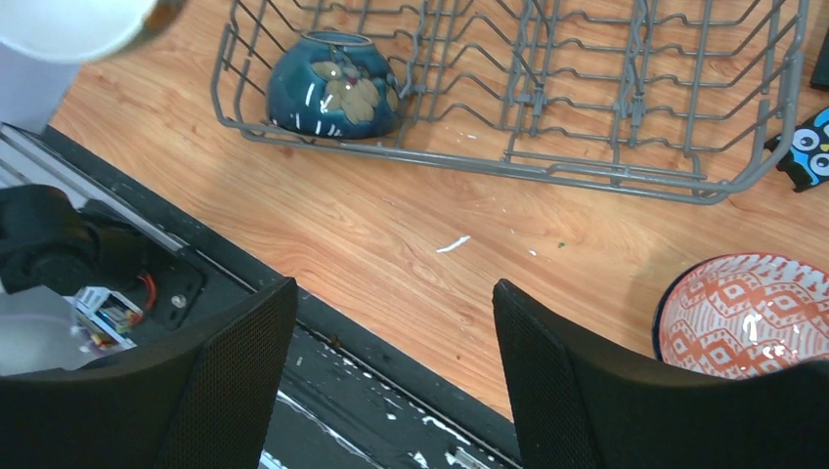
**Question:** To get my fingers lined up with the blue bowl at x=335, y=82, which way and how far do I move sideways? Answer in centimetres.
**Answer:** 5.3 to the left

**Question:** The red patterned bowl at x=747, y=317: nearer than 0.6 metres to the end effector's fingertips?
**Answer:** yep

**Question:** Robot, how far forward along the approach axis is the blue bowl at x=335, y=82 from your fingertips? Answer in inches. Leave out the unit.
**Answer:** 8.6

